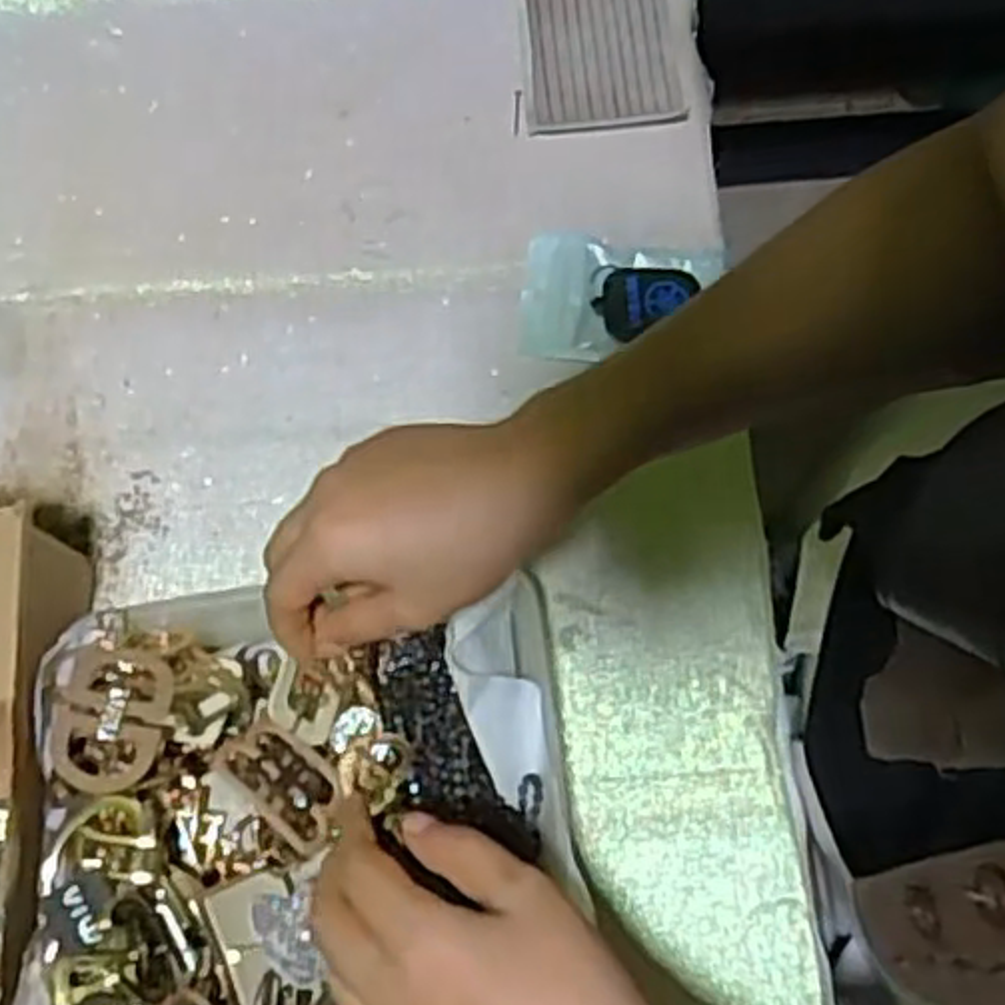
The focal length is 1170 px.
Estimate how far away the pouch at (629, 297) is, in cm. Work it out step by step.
Endpoints: (527, 250), (722, 272)
Actual span ≈ 9.9 cm
Span in pixels = √((722 − 527)² + (272 − 250)²) = 196 px
Depth = focal length × actual span ÷ span in pixels = 1170 × 9.9 ÷ 196 = 59.1 cm
